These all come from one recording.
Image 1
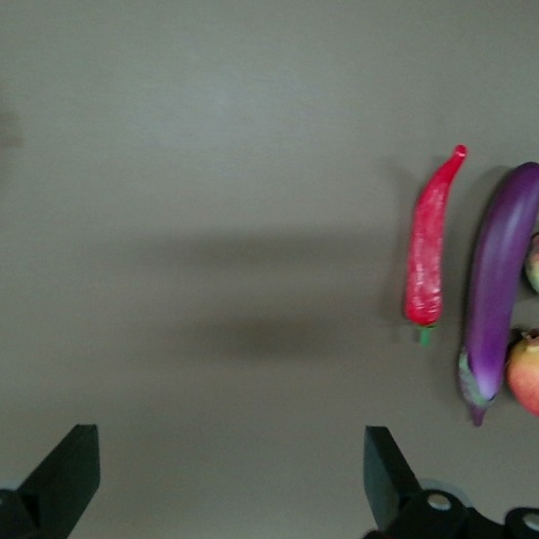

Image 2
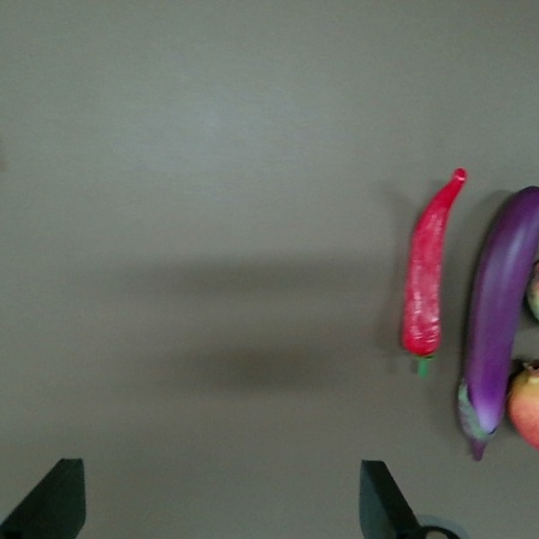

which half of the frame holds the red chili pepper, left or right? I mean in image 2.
right
